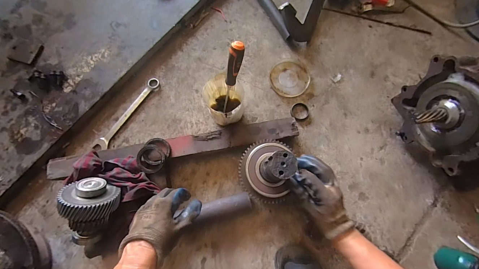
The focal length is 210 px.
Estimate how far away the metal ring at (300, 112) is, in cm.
59.4
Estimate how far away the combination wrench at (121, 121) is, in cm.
59.1
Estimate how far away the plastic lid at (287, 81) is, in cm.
62.3
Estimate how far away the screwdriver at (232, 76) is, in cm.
47.7
